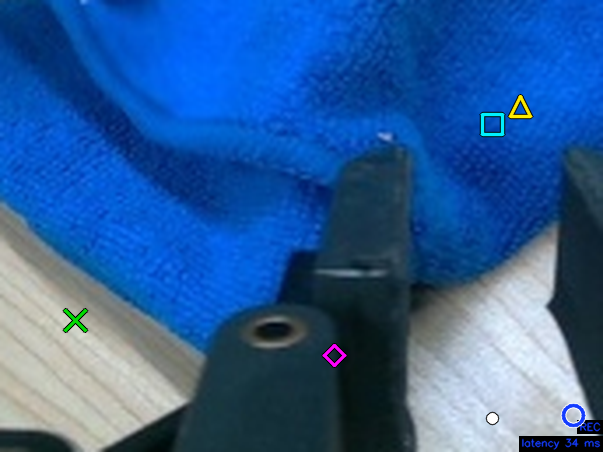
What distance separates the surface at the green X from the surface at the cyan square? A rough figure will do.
Around 0.09 meters, point to point.
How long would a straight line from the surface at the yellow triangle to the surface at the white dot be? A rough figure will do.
About 0.06 meters, straight-line.
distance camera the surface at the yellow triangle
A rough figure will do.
It's about 0.15 meters away.
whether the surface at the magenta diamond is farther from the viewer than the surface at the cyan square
No.
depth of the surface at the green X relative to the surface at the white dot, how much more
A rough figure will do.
The gap is 0.03 meters.
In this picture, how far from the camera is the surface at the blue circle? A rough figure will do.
The camera is 0.13 meters from the surface at the blue circle.
